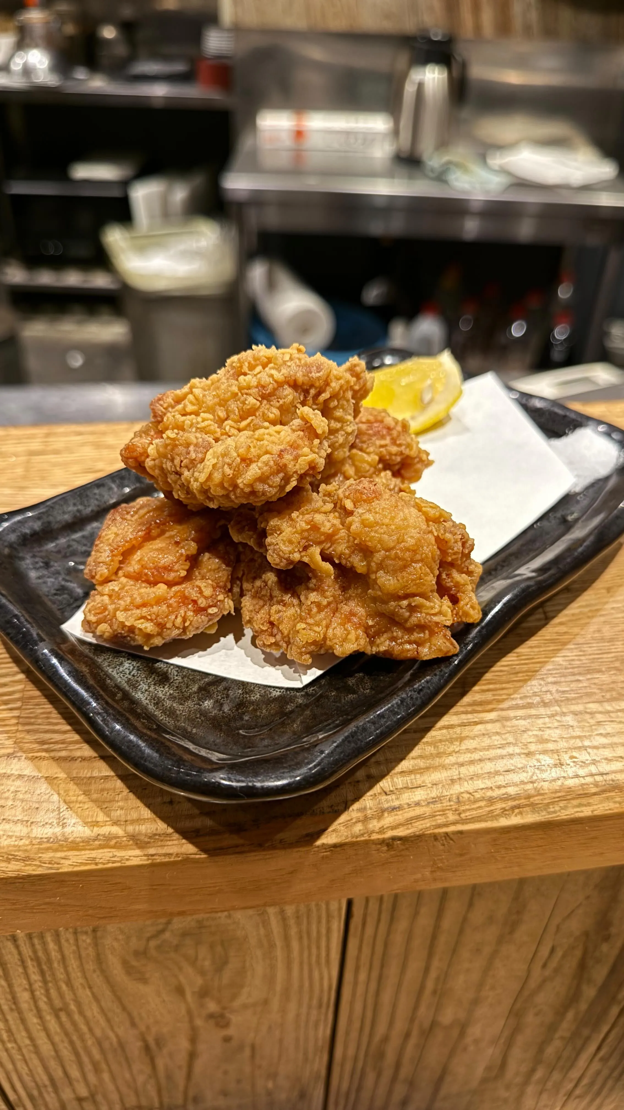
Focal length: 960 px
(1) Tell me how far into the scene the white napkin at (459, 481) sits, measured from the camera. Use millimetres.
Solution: 385 mm
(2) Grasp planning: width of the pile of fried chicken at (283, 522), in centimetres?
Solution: 11.6 cm
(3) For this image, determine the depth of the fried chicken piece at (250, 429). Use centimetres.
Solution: 30.7 cm
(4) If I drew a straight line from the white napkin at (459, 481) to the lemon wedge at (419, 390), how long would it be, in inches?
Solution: 1.9 in
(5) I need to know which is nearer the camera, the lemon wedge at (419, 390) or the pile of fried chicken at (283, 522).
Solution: the pile of fried chicken
